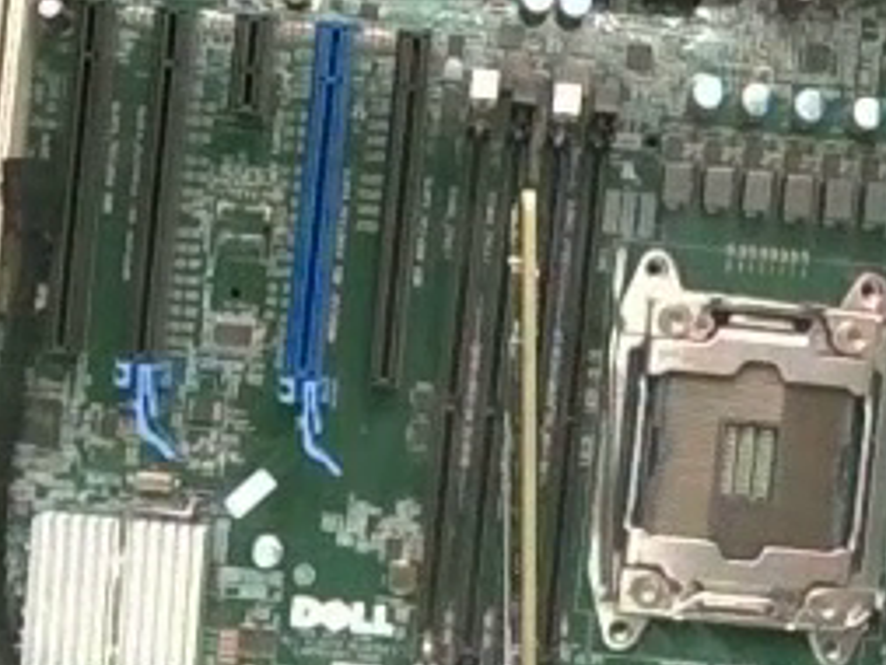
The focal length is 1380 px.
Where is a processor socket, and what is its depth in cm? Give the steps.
Location: (747, 470)
Opposite edges: (732, 624), (759, 299)
Span in pixels = sqrt((759 - 732)**2 + (624 - 299)**2) = 326 px
Actual span ~ 8.4 cm
Depth = focal length * actual span / span in pixels = 1380 * 8.4 / 326 = 35.6 cm
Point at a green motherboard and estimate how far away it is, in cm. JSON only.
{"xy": [295, 78], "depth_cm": 35.5}
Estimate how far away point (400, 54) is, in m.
0.349
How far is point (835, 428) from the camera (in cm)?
35.7
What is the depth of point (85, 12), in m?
0.345
